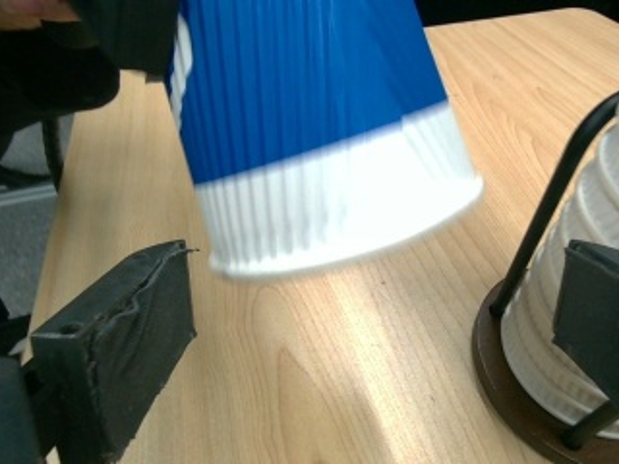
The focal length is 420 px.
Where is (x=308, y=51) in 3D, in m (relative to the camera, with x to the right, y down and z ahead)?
(0.000, -0.036, 0.083)

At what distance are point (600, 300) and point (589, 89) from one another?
0.390 m

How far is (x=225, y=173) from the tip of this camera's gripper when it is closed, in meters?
0.043

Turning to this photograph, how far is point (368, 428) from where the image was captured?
18.6 centimetres

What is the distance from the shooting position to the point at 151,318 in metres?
0.077

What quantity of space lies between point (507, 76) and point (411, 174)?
37.9 centimetres

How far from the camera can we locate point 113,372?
0.216 feet

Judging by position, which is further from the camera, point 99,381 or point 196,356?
point 196,356

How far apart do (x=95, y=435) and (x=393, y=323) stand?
0.580ft

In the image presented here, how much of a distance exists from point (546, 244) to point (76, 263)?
256mm

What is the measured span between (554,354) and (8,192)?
4.923 feet

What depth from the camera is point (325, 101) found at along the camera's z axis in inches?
3.37

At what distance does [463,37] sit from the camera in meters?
0.462

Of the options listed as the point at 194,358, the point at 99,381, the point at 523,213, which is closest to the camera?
the point at 99,381

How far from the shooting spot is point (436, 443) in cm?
18.0

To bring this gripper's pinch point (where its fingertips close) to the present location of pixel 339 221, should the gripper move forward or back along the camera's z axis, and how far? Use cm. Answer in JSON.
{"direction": "back", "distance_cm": 2.1}

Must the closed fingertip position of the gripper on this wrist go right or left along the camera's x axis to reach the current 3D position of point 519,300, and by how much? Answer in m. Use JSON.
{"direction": "right", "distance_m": 0.077}

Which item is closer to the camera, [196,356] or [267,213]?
[267,213]

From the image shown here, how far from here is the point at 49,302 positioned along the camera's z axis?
24.5cm

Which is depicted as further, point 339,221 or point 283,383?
point 283,383

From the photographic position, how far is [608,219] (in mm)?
119

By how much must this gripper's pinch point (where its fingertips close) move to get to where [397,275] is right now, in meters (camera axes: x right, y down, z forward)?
(0.036, 0.019, 0.132)

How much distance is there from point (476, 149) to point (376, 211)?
0.265 metres

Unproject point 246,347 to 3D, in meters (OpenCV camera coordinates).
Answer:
(-0.032, 0.059, 0.218)

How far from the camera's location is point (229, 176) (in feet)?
0.311

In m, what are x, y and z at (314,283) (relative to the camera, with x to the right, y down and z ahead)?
(0.003, 0.029, 0.243)

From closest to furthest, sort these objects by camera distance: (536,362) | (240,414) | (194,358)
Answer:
1. (536,362)
2. (240,414)
3. (194,358)
